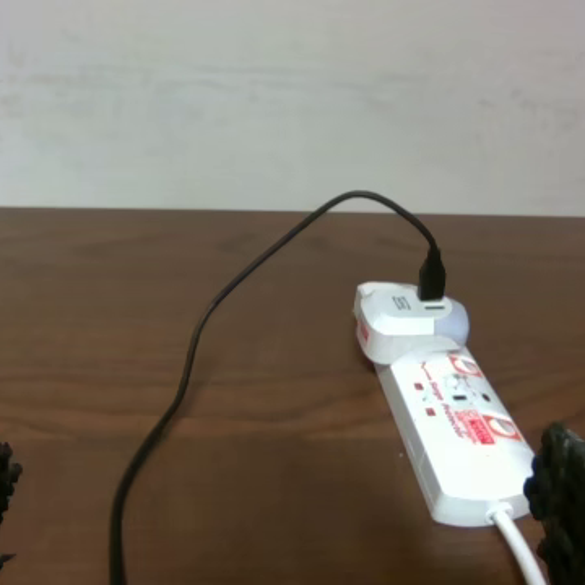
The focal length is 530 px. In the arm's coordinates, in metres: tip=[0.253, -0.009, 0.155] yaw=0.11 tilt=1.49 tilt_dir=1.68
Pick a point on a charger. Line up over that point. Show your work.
Charger: pixel (407, 322)
Where the gripper would land: below the picture
Offset right in the picture ≈ 0.093 m
Offset up in the picture ≈ 0.216 m
Picture right, in the arm's axes = (cos(yaw), sin(yaw)) = (cos(0.11), sin(0.11)) = (0.994, 0.110)
Picture up, in the arm's axes = (-sin(yaw), cos(yaw)) = (-0.110, 0.994)
Move = offset right * picture right + offset up * picture up = 0.093 * (0.994, 0.110) + 0.216 * (-0.110, 0.994) = (0.069, 0.225) m
Target = tip + move = (0.253, -0.009) + (0.069, 0.225) = (0.322, 0.216) m
Length of the move = sqrt(0.069^2 + 0.225^2) = 0.235 m
Lined up to begin with (within 0.02 m)? 0.235 >= 0.02, so no
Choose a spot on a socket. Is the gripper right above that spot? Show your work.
Socket: pixel (449, 413)
Where the gripper would land: below the picture
Offset right in the picture ≈ 0.111 m
Offset up in the picture ≈ 0.166 m
Picture right, in the arm's axes = (cos(yaw), sin(yaw)) = (cos(0.11), sin(0.11)) = (0.994, 0.110)
Picture up, in the arm's axes = (-sin(yaw), cos(yaw)) = (-0.110, 0.994)
Move = offset right * picture right + offset up * picture up = 0.111 * (0.994, 0.110) + 0.166 * (-0.110, 0.994) = (0.092, 0.177) m
Target = tip + move = (0.253, -0.009) + (0.092, 0.177) = (0.345, 0.168) m
Length of the move = sqrt(0.092^2 + 0.177^2) = 0.199 m
Lined up (within 0.02 m)? 0.199 >= 0.02, so no
